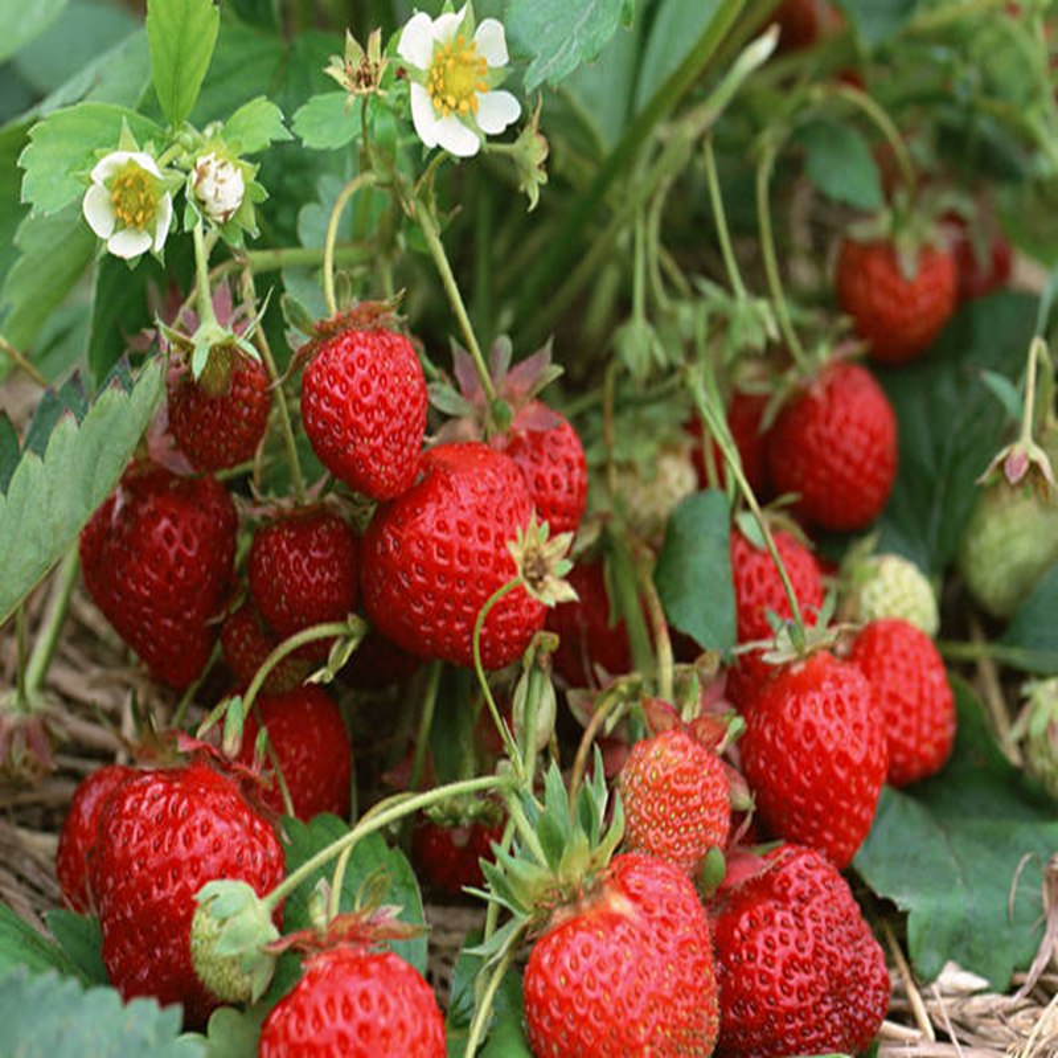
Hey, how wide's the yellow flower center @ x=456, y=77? about 0.4 in
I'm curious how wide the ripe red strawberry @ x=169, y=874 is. about 1.1 in
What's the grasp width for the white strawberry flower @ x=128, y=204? about 0.7 in
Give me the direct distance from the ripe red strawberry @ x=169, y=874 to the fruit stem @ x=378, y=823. about 1.5 in
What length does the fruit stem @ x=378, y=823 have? about 1.7 in
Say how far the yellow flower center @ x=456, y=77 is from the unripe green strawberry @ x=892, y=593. about 6.5 in
